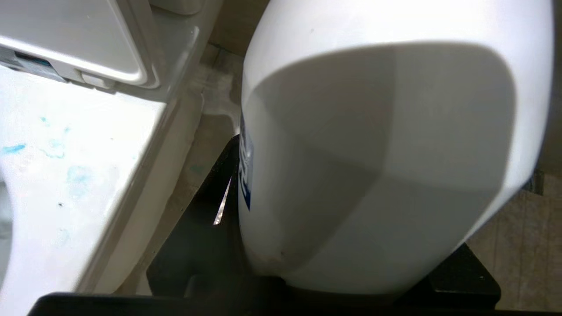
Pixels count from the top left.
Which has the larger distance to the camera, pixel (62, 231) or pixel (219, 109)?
pixel (219, 109)
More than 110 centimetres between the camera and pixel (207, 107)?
no
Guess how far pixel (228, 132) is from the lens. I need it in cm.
73.3 centimetres
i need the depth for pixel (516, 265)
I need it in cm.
78.3 centimetres
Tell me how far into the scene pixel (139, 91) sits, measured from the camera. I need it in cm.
28.6 centimetres
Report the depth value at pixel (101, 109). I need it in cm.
27.7 centimetres
